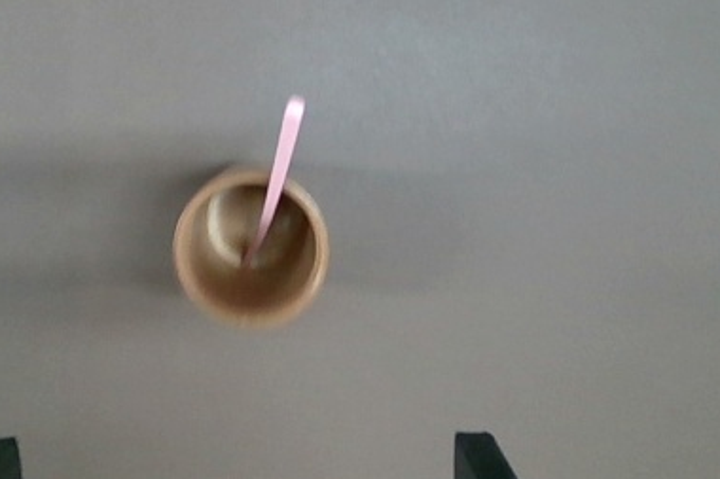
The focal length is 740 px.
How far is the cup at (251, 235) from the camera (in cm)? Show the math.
Real size ≈ 8.5 cm
Opposite edges: (251, 169), (251, 326)
Size in pixels = 326 - 169 = 157 px
Distance from the camera = focal length × real size / size in pixels = 740 × 8.5 / 157 = 40.1 cm
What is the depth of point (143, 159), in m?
0.50
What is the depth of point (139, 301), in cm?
51.0
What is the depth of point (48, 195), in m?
0.50
